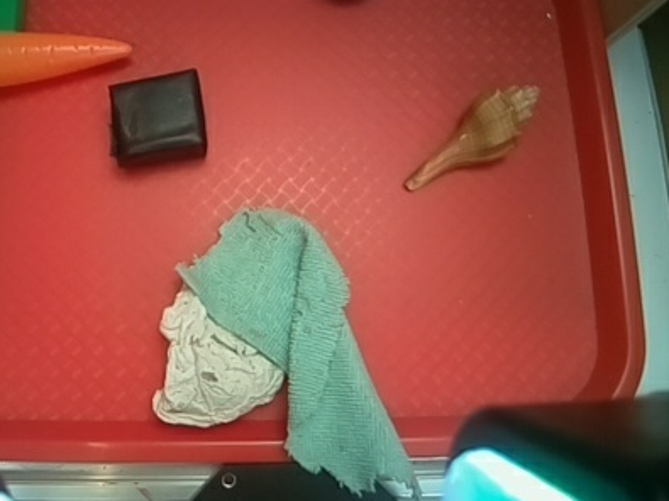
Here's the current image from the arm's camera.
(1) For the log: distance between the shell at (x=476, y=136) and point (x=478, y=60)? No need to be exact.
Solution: Roughly 6 centimetres.
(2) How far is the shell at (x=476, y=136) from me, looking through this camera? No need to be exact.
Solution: Roughly 32 centimetres.
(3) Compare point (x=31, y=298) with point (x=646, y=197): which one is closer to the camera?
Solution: Point (x=31, y=298).
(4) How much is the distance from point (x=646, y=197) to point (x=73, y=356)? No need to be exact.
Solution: Roughly 35 centimetres.
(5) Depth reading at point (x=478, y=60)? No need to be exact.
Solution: Roughly 35 centimetres.
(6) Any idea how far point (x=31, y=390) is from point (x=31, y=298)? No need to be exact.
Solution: Roughly 5 centimetres.
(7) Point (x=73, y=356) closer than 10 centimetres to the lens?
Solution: Nope.
